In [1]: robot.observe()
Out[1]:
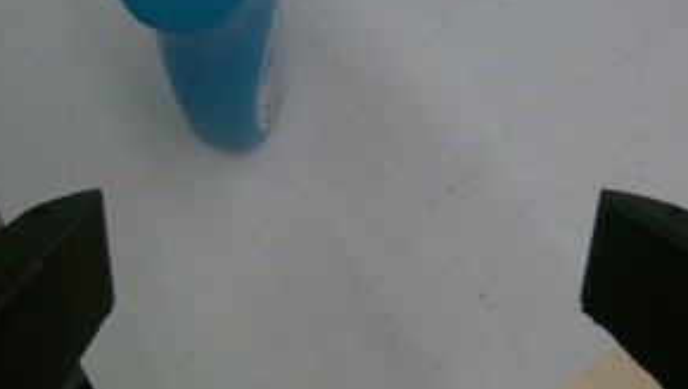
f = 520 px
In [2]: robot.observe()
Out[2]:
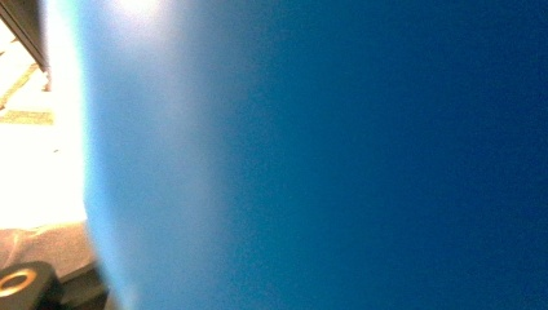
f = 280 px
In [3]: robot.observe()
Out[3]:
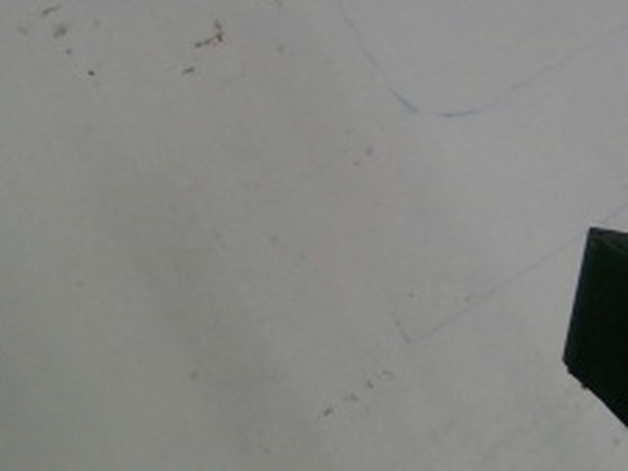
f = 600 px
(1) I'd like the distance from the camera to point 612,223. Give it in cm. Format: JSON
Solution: {"estimate_cm": 29.8}
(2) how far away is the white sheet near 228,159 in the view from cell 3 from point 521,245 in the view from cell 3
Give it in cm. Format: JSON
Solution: {"estimate_cm": 13.6}
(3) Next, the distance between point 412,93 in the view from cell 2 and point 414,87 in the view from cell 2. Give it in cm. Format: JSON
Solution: {"estimate_cm": 0.1}
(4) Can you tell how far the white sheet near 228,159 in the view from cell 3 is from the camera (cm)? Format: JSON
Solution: {"estimate_cm": 25.4}
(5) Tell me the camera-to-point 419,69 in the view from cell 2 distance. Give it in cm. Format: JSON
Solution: {"estimate_cm": 3.8}
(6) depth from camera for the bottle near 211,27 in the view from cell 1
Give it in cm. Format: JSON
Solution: {"estimate_cm": 15.5}
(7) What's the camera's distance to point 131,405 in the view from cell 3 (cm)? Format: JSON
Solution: {"estimate_cm": 23.4}
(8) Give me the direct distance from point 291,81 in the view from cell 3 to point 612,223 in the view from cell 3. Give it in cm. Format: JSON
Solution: {"estimate_cm": 16.0}
